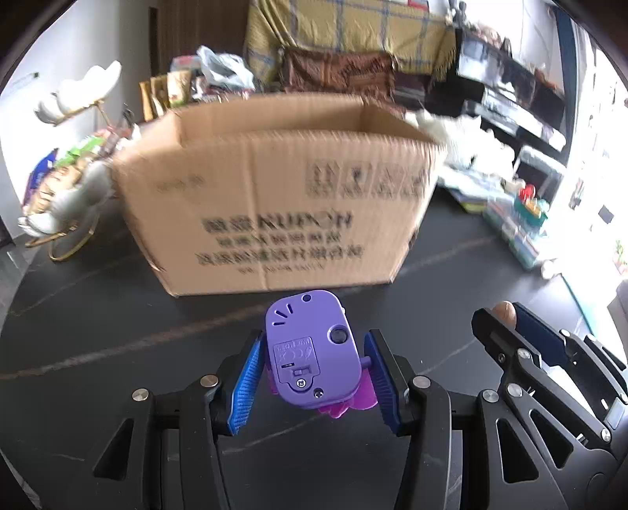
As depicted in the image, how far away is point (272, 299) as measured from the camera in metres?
0.23

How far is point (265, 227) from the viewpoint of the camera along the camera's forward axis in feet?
0.55

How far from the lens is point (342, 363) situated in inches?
3.81

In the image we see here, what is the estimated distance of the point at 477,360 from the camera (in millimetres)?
192

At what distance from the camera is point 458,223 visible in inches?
13.25

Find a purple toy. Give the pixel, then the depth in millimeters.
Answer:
(312,349), 102 millimeters

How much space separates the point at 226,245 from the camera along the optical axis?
0.18 m

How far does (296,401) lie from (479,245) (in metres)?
0.35

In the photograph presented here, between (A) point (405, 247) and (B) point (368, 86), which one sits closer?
(A) point (405, 247)

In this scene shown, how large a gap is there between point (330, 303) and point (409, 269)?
180 mm

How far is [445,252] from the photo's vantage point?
11.37 inches

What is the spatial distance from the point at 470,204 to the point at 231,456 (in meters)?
0.49

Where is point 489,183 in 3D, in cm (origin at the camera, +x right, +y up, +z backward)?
(37.5, 19.3, -39.3)

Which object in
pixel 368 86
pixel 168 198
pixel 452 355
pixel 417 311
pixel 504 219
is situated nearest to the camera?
pixel 168 198

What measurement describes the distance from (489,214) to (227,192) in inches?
16.75

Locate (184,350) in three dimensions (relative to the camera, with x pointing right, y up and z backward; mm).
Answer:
(-118, -70, -190)

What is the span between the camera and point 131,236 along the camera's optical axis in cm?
28.4

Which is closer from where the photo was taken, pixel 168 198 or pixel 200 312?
pixel 168 198
